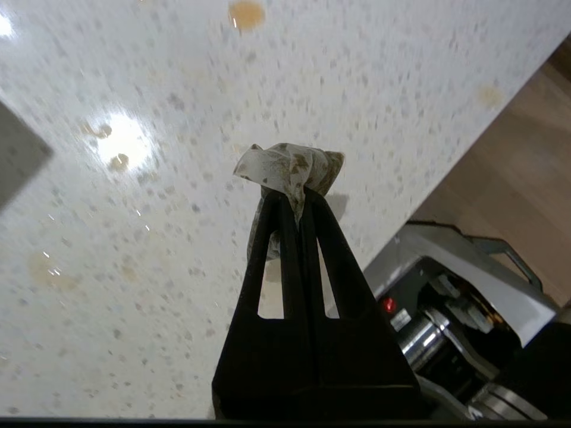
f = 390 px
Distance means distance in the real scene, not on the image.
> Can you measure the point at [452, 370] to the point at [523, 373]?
Around 46.0 centimetres.
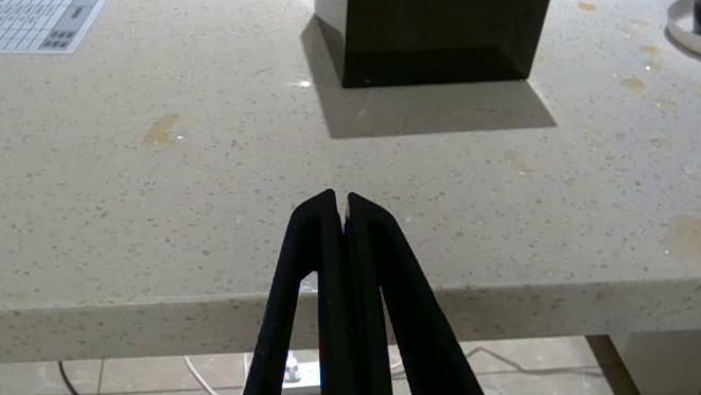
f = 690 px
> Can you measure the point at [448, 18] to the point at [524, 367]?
Around 100.2 centimetres.
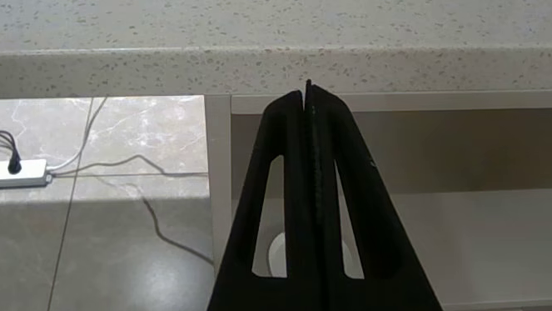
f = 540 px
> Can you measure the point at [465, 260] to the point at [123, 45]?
Around 52.0 centimetres.
